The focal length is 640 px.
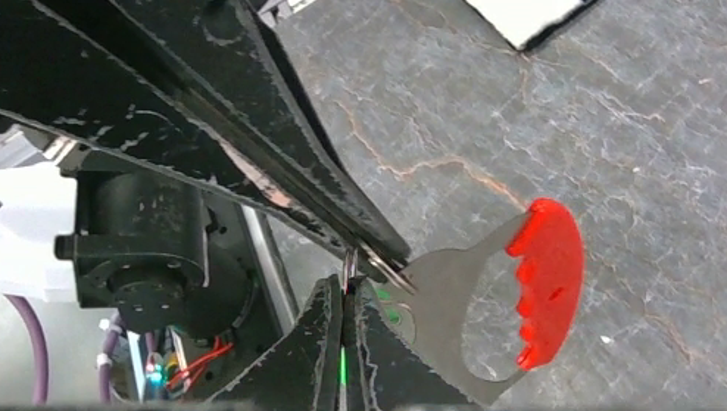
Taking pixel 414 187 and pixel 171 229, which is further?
pixel 414 187

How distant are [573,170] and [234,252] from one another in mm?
239

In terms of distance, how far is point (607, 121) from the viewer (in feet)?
1.335

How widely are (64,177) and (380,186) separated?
206 mm

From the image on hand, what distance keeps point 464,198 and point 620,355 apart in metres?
0.136

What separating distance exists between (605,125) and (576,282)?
7.94 inches

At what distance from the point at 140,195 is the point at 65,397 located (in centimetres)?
22.0

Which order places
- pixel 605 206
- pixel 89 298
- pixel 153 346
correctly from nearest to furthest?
1. pixel 89 298
2. pixel 605 206
3. pixel 153 346

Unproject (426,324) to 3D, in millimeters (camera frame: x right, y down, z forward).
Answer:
(19, 37, 197)

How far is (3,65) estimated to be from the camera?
10.1 cm

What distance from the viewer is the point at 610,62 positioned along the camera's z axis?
425 mm

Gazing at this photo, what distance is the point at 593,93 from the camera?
0.420m

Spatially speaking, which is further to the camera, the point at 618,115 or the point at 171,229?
the point at 618,115

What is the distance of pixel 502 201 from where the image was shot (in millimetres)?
408

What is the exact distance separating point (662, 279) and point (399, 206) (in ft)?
0.550

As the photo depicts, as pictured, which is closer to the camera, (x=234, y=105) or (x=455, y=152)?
(x=234, y=105)

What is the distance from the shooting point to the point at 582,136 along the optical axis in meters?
0.409

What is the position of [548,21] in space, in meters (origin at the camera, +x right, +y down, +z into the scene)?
(0.127, -0.126, 0.443)

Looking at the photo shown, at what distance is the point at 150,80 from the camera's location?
0.396 ft

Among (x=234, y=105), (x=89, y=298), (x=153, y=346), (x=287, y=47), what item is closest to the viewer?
(x=234, y=105)

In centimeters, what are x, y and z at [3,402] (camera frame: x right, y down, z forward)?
(-27.9, 15.3, 48.2)

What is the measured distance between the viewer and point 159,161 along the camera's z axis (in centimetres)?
12.8

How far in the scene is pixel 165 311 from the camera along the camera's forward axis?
35.1 cm
